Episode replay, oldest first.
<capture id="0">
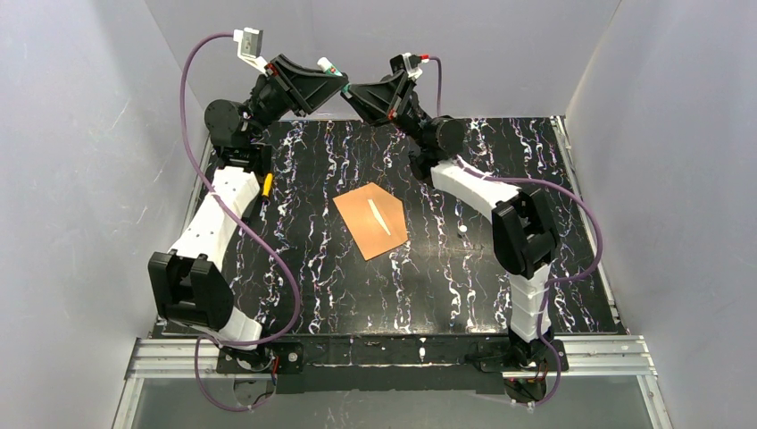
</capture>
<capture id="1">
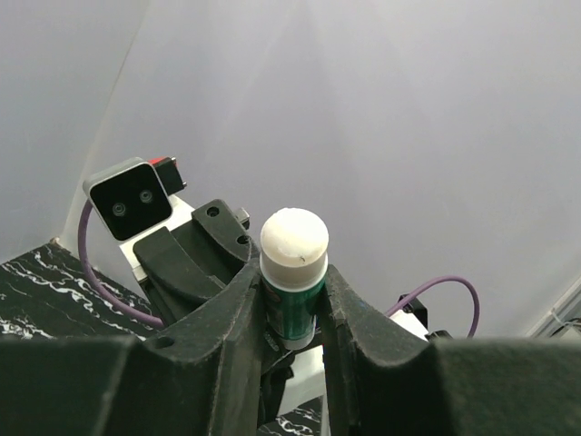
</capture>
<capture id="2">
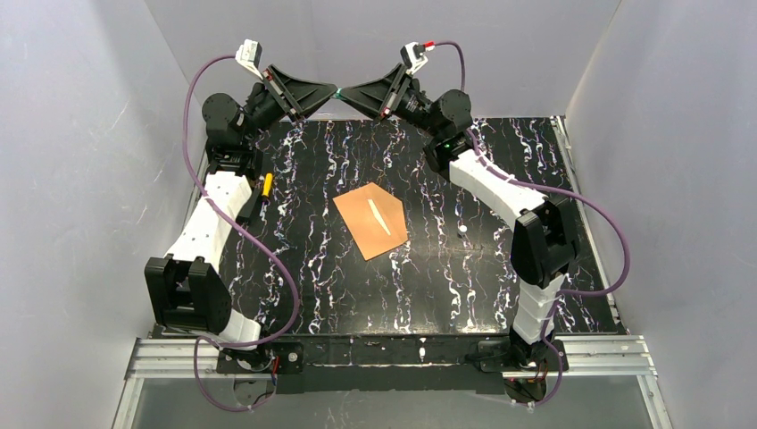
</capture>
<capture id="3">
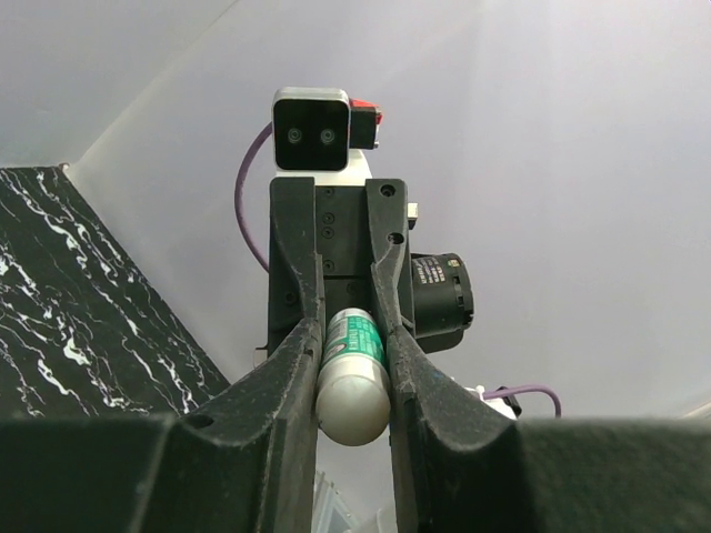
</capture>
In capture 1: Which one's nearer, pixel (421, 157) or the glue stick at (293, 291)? the glue stick at (293, 291)
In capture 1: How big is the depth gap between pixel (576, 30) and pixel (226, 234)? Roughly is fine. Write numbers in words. forty-one centimetres
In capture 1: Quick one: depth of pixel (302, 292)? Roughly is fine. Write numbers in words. twelve centimetres
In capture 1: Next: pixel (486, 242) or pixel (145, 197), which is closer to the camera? pixel (145, 197)
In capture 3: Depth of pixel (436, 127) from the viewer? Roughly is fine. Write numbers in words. seventy-six centimetres
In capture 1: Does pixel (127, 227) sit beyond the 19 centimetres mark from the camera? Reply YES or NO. YES
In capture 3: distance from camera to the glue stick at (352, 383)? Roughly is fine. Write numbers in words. eleven centimetres
